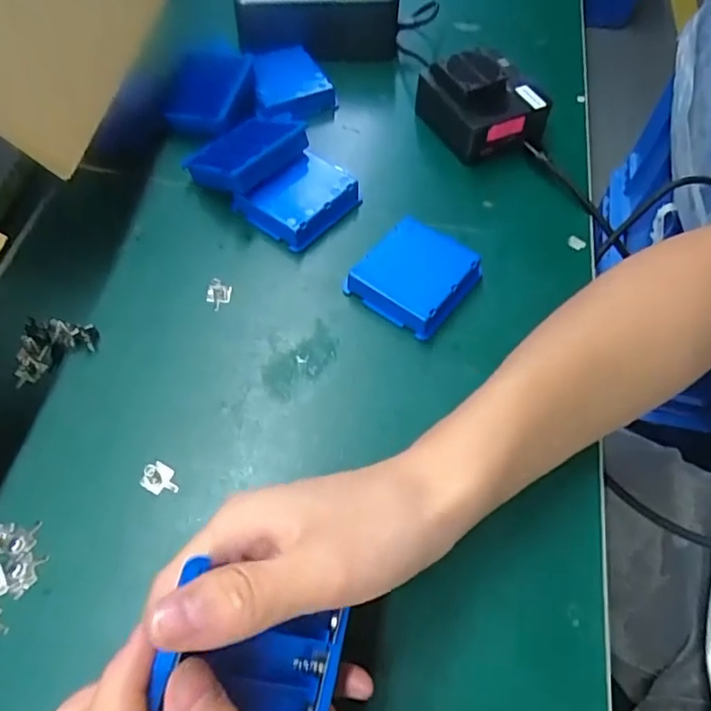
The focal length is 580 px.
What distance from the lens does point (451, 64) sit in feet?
1.367

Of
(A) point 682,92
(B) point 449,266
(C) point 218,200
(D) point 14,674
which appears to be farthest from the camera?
(A) point 682,92

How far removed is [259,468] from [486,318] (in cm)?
17.0

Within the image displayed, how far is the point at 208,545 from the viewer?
0.689 feet

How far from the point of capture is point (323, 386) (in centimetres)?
33.2

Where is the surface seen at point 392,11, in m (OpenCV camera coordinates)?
(0.030, -0.280, 0.471)

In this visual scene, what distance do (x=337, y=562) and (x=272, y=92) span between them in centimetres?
37.6

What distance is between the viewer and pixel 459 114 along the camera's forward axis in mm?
416

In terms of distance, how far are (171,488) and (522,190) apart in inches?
12.10

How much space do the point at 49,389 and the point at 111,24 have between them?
32.3 centimetres

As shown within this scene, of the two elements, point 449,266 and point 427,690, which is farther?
point 449,266

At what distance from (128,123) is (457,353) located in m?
0.304

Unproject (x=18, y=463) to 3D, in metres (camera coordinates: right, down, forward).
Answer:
(-0.175, 0.056, 0.301)

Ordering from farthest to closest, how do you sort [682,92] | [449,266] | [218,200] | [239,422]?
[682,92] → [218,200] → [449,266] → [239,422]

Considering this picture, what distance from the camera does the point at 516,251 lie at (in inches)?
15.61

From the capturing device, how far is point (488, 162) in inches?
16.69

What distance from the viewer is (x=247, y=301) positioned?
0.363 meters

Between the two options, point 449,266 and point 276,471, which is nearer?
point 276,471

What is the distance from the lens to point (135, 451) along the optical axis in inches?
12.07

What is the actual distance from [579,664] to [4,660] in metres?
0.258

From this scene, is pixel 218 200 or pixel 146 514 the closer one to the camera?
pixel 146 514

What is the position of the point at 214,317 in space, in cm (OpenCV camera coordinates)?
(-8.6, -2.3, 35.6)

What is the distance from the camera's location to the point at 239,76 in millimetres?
441
